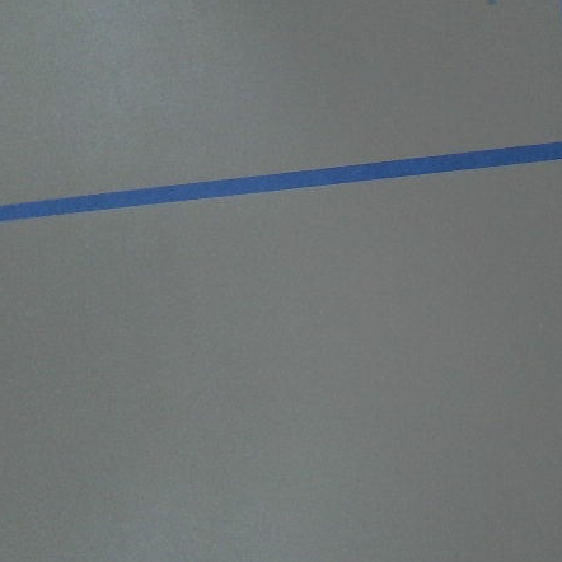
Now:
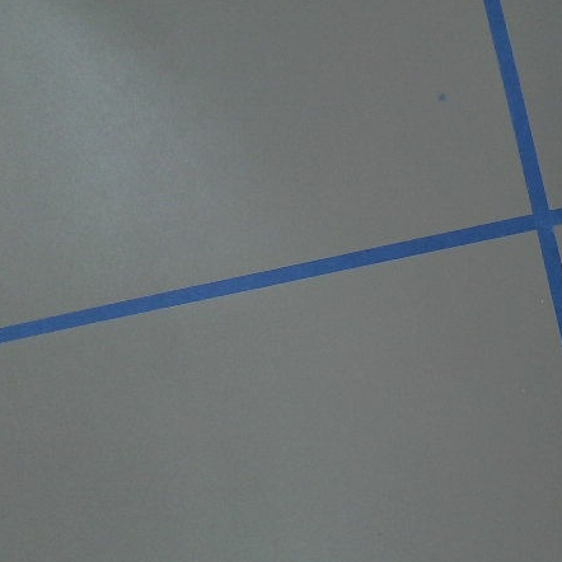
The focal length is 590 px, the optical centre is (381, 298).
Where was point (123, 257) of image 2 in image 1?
[132, 143]
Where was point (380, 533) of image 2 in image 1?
[377, 454]
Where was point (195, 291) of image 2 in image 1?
[205, 187]
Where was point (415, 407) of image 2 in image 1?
[426, 331]
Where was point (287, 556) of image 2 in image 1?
[280, 467]
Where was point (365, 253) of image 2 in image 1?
[390, 165]
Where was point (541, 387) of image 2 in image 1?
[559, 323]
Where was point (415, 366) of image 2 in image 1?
[430, 289]
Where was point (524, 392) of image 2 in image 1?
[541, 327]
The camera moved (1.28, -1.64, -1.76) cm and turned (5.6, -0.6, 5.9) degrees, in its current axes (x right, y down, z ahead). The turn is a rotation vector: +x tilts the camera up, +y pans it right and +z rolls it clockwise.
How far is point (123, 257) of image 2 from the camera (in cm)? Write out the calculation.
Same point in image 1: (132, 143)
Lens distortion: small
With the camera's turn undone = (132, 143) rotated by (-5.6, 0.6, -5.9) degrees = (132, 229)
Parallax in y = 229 - 257 = -28 px
Pixels from centre = 229 - 298 = -69 px
Depth = (focal length × move down - pixels from centre × move ahead) / parallax = (590 × (-1.64) - (-69) × (-1.76)) / (-28) = (-967.6 - 121.44) / (-28) = -1089.04 / (-28) = 38.9 cm
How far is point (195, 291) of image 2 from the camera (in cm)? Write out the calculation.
Same point in image 1: (205, 187)
Lens distortion: small
With the camera's turn undone = (205, 187) rotated by (-5.6, 0.6, -5.9) degrees = (206, 264)
Parallax in y = 264 - 291 = -27 px
Pixels from centre = 264 - 298 = -34 px
Depth = (focal length × move down - pixels from centre × move ahead) / parallax = (590 × (-1.64) - (-34) × (-1.76)) / (-27) = (-967.6 - 59.84) / (-27) = -1027.44 / (-27) = 38.1 cm
